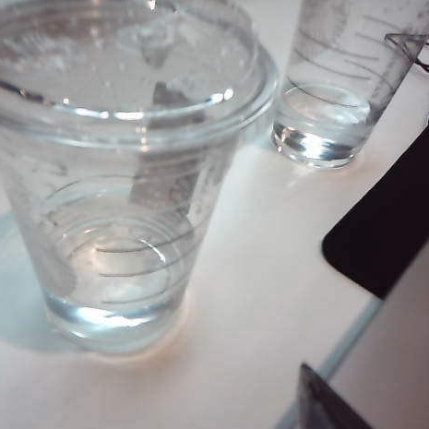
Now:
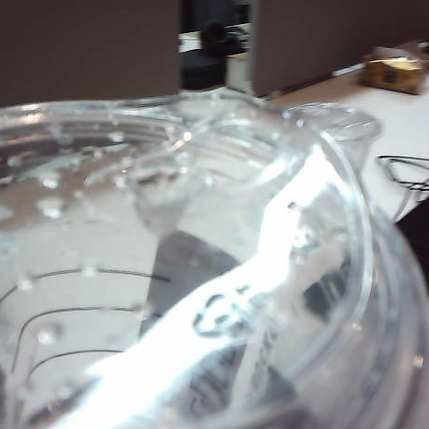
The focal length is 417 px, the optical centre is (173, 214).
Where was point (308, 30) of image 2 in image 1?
out of view
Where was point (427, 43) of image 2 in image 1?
out of view
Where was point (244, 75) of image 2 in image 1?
out of view
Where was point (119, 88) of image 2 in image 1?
out of view
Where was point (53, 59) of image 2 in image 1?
out of view
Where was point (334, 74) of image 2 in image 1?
out of view
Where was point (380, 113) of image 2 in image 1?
out of view
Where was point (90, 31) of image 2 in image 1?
out of view
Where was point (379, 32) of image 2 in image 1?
out of view
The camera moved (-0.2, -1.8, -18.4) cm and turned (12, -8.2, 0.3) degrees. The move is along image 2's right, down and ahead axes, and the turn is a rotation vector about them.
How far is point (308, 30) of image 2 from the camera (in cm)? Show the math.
Same point in image 1: out of view, so can't triangulate
Depth by eye: about 91.8 cm
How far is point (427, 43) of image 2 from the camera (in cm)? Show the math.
Same point in image 1: out of view, so can't triangulate
Depth by eye: about 123.6 cm
